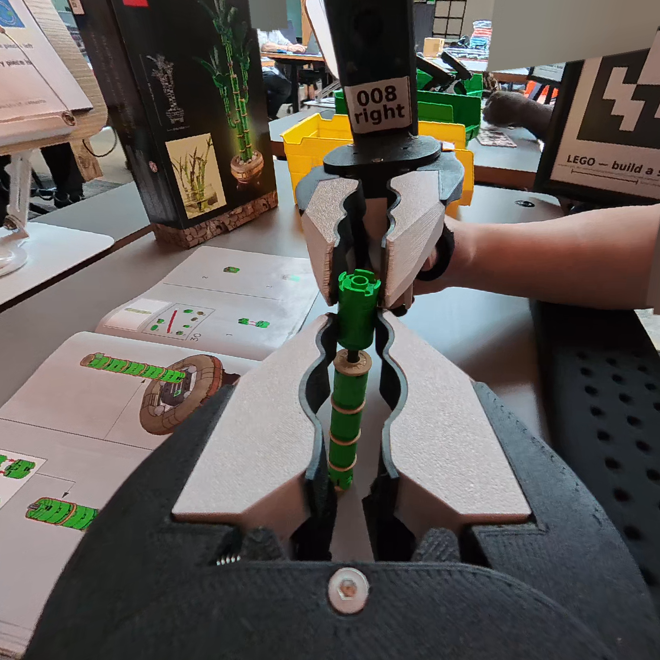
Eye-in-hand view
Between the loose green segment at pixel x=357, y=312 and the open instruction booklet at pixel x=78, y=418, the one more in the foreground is the loose green segment.
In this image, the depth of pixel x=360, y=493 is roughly 21.1 centimetres.
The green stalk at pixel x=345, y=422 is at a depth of 16.6 centimetres.
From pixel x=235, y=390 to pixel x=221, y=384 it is 18.7 centimetres.
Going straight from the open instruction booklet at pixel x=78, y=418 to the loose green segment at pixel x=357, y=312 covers 23.7 centimetres.
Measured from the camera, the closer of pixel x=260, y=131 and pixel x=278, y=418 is pixel x=278, y=418.
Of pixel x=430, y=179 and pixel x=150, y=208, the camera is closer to pixel x=430, y=179.
